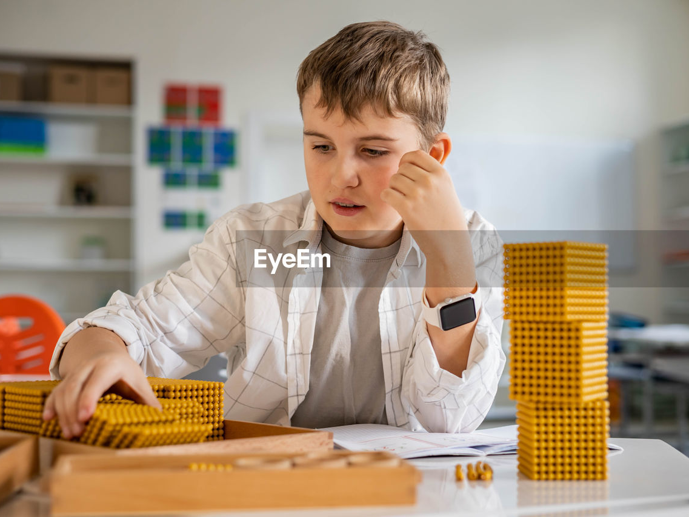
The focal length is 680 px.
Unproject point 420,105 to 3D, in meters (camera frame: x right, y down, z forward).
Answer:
(0.13, -0.26, 1.14)

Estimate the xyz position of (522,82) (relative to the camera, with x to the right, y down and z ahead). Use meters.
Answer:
(1.39, -1.38, 5.31)

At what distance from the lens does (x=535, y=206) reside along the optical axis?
17.0 feet

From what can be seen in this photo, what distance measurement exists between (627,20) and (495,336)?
17.6 ft

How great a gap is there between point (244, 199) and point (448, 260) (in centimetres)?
410

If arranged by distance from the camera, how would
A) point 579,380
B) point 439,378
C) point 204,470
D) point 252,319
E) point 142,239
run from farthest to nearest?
point 142,239, point 252,319, point 439,378, point 579,380, point 204,470

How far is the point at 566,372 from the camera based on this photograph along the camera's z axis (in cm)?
67

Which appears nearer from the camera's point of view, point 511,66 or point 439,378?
point 439,378

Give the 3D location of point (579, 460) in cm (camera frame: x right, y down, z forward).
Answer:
(24, 21, 69)

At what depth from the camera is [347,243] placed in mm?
1276

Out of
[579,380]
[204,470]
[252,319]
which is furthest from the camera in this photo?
[252,319]

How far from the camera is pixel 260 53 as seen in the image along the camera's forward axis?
4.95m

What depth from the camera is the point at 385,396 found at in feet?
3.91

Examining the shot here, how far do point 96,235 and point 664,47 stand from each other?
15.4 feet

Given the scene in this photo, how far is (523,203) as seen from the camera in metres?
5.16

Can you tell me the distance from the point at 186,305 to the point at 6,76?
4.13m

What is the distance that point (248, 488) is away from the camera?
1.79 ft

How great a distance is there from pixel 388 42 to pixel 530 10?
15.2ft

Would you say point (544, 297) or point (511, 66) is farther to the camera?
point (511, 66)

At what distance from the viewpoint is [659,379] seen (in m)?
4.00

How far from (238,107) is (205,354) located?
392 cm

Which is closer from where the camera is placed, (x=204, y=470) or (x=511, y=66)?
(x=204, y=470)

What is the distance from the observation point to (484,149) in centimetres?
513
